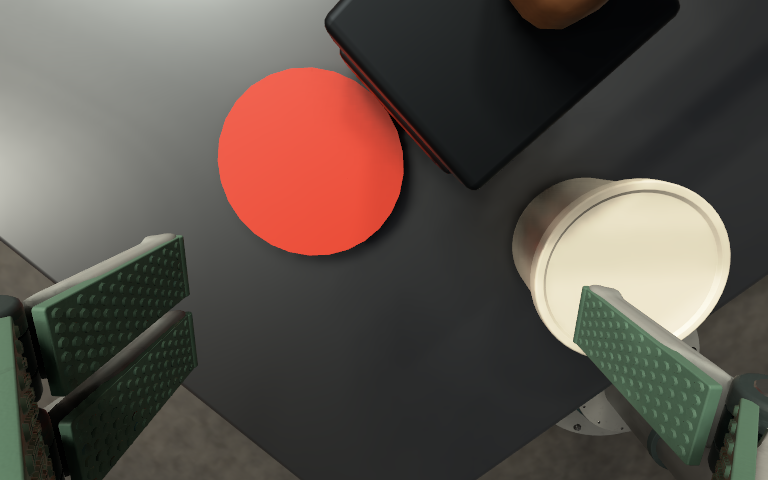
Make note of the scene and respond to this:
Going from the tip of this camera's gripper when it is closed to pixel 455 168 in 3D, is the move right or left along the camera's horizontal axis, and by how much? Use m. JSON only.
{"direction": "right", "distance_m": 0.025}

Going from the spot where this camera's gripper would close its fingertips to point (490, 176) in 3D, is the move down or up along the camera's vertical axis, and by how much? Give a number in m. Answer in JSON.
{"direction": "up", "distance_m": 0.052}

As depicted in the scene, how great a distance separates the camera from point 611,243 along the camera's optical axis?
0.237m

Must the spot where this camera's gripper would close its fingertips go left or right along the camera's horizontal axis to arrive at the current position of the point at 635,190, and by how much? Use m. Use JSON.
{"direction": "right", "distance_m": 0.140}

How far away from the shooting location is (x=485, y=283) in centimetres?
32.3

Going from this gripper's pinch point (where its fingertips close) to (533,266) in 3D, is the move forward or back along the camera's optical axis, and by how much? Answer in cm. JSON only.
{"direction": "forward", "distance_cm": 7.1}

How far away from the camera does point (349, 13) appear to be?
0.131m

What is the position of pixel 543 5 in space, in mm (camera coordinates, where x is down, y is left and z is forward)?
(-63, -43, 109)

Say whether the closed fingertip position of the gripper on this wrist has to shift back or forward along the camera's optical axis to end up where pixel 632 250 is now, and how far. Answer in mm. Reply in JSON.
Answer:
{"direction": "forward", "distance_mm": 64}

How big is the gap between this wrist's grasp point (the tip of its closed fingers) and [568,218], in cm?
12.6

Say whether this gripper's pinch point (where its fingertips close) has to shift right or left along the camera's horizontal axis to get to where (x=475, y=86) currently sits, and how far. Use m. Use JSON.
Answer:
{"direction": "right", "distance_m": 0.031}

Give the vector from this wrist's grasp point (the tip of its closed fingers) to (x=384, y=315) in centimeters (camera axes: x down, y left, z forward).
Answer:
(3.2, 0.0, 15.8)

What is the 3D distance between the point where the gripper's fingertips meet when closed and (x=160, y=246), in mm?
90

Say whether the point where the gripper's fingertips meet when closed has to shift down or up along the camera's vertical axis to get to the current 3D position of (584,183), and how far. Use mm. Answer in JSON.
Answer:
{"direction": "up", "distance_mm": 67}

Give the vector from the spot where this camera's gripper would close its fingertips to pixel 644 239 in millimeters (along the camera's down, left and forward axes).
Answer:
(-29, -151, 62)

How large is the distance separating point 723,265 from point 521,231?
0.116 meters

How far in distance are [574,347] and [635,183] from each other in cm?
10.5

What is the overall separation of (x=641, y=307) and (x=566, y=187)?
8.9 cm

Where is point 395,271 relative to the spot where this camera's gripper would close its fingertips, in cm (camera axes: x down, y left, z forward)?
(-0.4, -0.9, 14.7)

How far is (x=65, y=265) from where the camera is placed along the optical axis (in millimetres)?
320
